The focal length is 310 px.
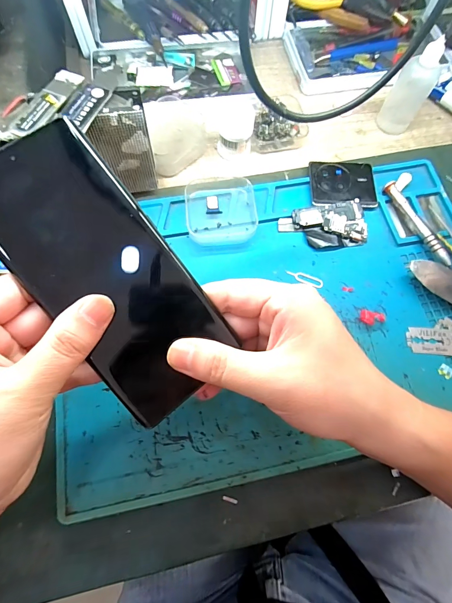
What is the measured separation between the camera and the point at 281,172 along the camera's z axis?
31.8 cm

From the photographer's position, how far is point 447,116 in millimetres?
352

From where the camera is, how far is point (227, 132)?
30.9cm

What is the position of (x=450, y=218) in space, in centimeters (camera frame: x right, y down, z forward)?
(21.7, -8.1, 30.0)

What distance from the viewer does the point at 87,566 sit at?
0.204 meters

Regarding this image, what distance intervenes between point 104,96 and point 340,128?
24.7 cm

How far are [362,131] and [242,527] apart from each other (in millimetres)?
392

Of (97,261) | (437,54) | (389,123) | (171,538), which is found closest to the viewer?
(97,261)

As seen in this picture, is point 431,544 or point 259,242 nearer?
point 259,242

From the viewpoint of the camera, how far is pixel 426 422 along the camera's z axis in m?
0.161

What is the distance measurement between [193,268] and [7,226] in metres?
0.143

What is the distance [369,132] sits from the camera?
0.342 meters

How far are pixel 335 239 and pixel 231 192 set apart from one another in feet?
0.353

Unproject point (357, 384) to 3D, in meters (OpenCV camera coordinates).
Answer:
(0.066, 0.041, 0.155)

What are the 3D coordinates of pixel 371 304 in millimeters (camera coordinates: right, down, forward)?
(126, 2, 270)

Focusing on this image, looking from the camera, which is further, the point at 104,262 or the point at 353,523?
the point at 353,523

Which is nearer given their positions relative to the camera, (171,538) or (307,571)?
(171,538)

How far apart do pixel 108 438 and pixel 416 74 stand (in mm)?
418

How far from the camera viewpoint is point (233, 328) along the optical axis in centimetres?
19.1

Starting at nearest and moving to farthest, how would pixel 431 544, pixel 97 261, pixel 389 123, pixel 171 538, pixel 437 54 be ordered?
pixel 97 261 → pixel 171 538 → pixel 437 54 → pixel 389 123 → pixel 431 544

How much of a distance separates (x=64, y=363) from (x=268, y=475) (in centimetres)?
16.2

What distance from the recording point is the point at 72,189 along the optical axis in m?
0.166

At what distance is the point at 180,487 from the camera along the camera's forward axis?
0.220 m
